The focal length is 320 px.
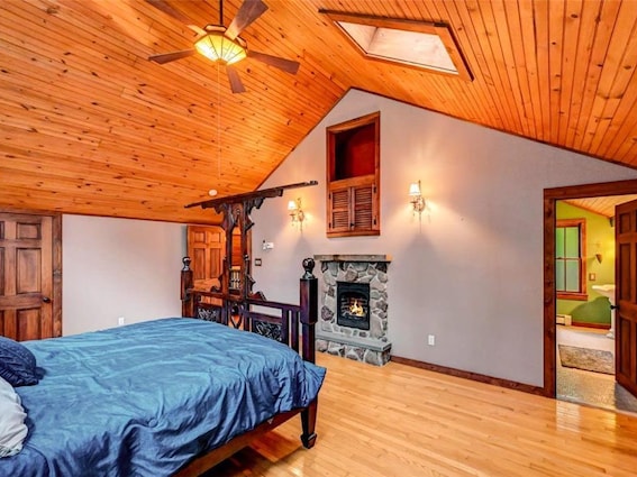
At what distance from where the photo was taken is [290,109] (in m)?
4.68

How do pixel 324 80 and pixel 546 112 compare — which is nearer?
pixel 546 112

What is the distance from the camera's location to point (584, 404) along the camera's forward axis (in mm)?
3025

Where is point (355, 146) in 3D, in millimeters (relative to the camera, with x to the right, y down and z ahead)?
(594, -1450, 5067)

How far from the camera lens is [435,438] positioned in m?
2.55

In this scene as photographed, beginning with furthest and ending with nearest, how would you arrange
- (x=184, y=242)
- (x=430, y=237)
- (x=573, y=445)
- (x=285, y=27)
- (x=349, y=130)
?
(x=184, y=242), (x=349, y=130), (x=430, y=237), (x=285, y=27), (x=573, y=445)

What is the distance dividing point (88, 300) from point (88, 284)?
0.23 metres

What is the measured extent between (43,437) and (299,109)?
4.43 metres

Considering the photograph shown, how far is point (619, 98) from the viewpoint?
1.70 meters

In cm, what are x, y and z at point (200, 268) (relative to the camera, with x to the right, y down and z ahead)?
(-218, 56, 614)

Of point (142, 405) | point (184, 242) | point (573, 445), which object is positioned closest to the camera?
point (142, 405)

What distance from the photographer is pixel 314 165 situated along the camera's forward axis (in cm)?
529

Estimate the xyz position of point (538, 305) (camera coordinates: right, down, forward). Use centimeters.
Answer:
(231, 71, 329)

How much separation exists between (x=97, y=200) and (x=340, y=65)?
379cm

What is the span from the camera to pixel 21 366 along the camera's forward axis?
1739 mm

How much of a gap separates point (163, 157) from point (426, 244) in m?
3.65

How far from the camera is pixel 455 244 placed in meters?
3.85

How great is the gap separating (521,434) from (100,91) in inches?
195

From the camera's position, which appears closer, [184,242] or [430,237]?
[430,237]

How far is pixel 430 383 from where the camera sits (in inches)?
142

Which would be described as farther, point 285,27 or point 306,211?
point 306,211

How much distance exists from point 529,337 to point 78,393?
384 centimetres

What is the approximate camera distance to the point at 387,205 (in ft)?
14.6
